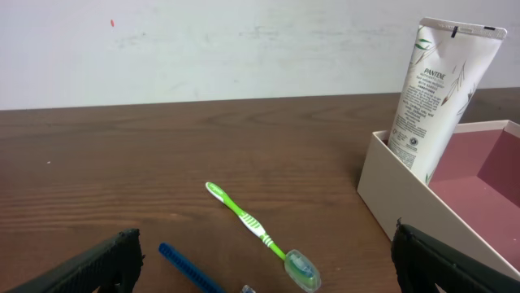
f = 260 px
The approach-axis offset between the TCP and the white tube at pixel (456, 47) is fifteen centimetres.
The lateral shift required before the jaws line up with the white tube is sixteen centimetres right.
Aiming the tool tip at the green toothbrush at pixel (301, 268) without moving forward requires four centimetres right and thirteen centimetres down.
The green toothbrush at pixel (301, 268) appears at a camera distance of twenty-four centimetres.
